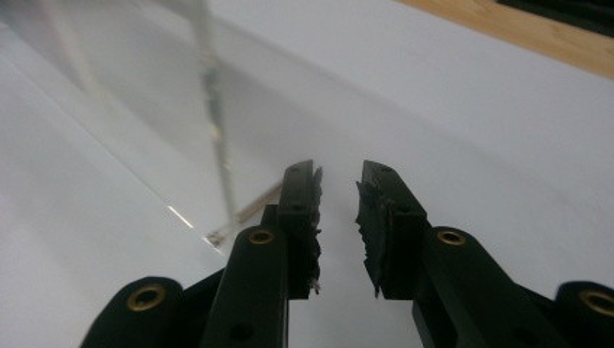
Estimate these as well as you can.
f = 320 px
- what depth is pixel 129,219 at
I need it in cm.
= 19
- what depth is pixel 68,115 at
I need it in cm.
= 24
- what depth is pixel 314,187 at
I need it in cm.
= 10
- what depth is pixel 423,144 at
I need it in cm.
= 22
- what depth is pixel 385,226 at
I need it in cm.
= 8
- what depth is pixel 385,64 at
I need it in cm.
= 26
